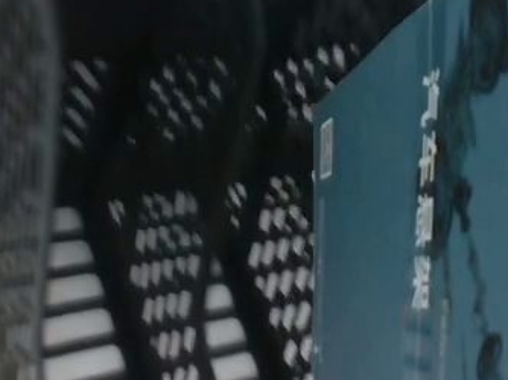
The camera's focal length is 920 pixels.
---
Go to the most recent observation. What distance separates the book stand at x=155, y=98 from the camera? The book stand at x=155, y=98 sits about 48.6 cm away.
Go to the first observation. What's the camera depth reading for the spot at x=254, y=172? I'd say 52.0 cm.
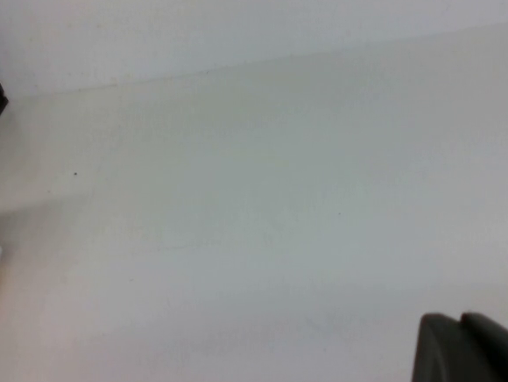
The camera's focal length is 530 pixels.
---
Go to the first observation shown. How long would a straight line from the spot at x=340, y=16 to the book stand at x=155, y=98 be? The distance is about 11.0 cm.
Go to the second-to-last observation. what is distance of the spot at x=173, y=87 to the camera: Looks like 46.6 cm.
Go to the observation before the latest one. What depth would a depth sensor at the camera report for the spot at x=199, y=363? Somewhere near 50.3 cm.
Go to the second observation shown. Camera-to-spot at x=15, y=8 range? 54.6 cm from the camera.
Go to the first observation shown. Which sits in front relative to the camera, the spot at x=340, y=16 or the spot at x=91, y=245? Looks like the spot at x=340, y=16.
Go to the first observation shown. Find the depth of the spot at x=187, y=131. About 46.1 cm from the camera.
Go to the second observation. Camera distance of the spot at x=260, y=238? Approximately 37.2 cm.
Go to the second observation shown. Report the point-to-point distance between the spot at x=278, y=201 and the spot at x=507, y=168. The distance is about 17.1 cm.
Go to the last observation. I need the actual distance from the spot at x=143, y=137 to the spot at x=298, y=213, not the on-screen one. I'd say 19.0 cm.
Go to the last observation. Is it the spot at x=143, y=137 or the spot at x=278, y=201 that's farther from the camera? That's the spot at x=143, y=137.
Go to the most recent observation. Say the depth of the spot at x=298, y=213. I'd say 38.8 cm.
